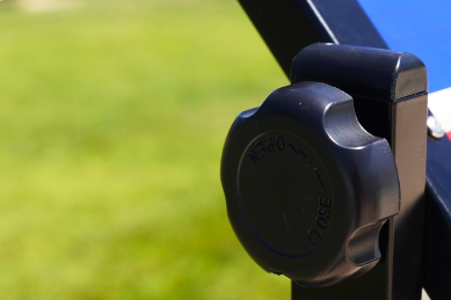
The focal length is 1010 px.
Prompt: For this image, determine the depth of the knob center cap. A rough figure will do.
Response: About 28cm

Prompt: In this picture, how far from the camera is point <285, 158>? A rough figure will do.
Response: About 28cm

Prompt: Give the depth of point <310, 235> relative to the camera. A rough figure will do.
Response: About 28cm

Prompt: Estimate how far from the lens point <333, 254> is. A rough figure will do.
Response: About 27cm

